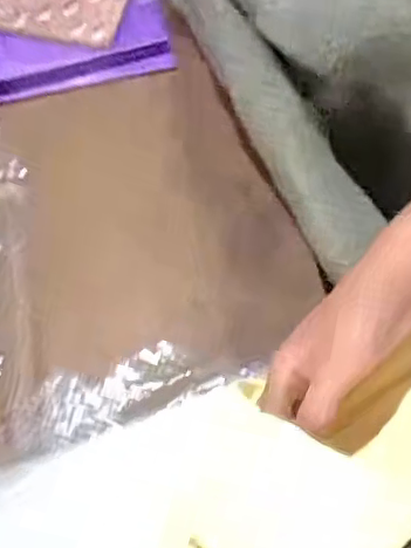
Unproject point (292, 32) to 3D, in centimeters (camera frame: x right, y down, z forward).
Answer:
(7.9, -20.9, 62.2)

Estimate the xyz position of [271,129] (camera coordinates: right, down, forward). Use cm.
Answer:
(5.9, -12.1, 59.8)

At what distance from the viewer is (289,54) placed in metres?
0.634

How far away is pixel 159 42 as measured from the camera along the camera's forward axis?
70.2cm

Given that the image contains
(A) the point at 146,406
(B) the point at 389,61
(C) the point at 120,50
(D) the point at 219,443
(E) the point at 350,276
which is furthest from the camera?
(C) the point at 120,50

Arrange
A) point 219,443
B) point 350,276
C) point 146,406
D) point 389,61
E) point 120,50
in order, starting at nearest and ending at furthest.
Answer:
point 350,276
point 219,443
point 146,406
point 389,61
point 120,50

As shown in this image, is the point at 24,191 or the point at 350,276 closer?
the point at 350,276

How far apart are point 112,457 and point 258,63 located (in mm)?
357

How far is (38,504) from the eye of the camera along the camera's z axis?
1.734ft

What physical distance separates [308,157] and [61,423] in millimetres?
306

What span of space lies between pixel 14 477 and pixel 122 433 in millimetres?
87

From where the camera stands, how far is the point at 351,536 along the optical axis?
0.308 meters

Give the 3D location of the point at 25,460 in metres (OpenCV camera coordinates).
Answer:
(-0.141, 0.149, 0.545)

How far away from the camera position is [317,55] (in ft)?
2.067

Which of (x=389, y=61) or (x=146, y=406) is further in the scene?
(x=389, y=61)

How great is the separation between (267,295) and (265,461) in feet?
0.748

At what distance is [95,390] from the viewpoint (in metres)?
0.573

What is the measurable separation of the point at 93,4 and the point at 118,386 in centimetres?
36.6

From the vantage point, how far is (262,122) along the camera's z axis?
600mm

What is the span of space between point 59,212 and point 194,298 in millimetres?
142

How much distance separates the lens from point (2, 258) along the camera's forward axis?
0.615 metres

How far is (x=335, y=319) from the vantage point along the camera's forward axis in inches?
14.40

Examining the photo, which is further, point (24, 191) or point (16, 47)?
point (16, 47)
